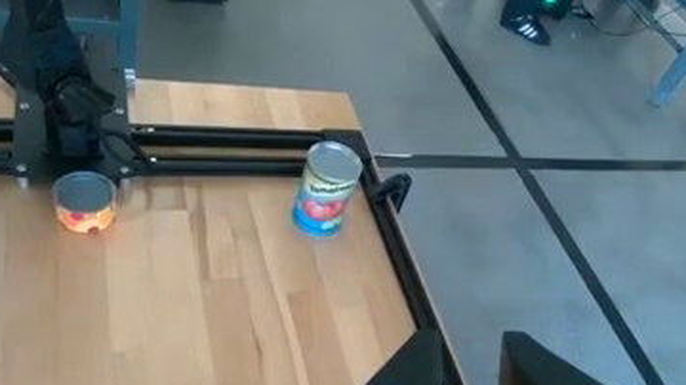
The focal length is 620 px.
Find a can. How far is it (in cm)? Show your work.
Pixel: (334, 164)
Opposite edges: (315, 233), (339, 143)
Size in the image = √((339 - 315)² + (233 - 143)²) = 93 px
True size ≈ 11.7 cm
Depth = focal length × true size / size in the image = 620 × 11.7 / 93 = 78.0 cm
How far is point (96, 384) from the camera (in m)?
0.585
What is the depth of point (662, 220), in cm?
265.3
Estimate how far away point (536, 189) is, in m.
2.499
